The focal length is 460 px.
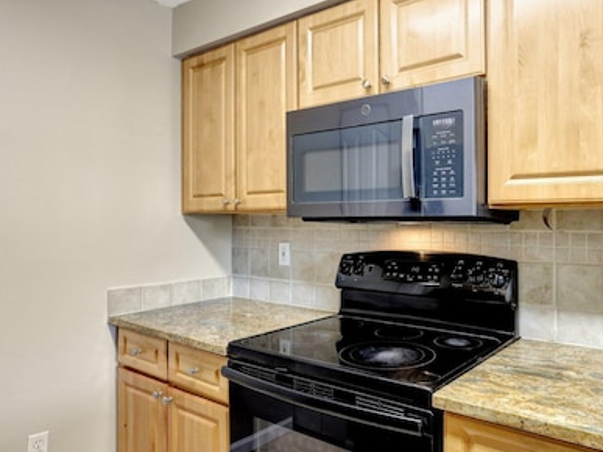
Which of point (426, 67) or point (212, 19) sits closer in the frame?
point (426, 67)

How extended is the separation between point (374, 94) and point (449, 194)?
0.47 metres

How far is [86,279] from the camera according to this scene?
2.11 metres

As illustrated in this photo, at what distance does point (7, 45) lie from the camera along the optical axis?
191 cm

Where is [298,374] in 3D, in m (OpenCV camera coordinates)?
(0.00, 0.44, 1.38)

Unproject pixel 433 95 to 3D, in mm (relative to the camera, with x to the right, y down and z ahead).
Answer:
(406, -395, 1364)

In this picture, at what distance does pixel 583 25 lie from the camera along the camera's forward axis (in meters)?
1.13

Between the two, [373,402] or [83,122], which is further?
[83,122]

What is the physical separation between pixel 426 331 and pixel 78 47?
184cm

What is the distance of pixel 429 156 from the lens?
1376 millimetres

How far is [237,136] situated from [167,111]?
48 centimetres

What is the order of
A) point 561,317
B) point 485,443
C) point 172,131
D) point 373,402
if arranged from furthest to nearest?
point 172,131
point 561,317
point 373,402
point 485,443

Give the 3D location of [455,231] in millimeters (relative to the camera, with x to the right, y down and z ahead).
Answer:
(597, 21, 1710)

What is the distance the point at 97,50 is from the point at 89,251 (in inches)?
34.1

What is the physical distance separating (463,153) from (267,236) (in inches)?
52.6

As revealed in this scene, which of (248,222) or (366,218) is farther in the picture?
(248,222)

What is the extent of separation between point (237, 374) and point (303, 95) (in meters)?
1.05

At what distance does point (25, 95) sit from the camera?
1.95 m

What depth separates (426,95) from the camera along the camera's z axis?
54.6 inches

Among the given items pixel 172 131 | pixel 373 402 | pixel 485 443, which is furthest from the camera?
pixel 172 131

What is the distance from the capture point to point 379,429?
1.17 metres

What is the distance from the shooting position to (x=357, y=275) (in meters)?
1.92

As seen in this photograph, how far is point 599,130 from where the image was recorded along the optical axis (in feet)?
3.63
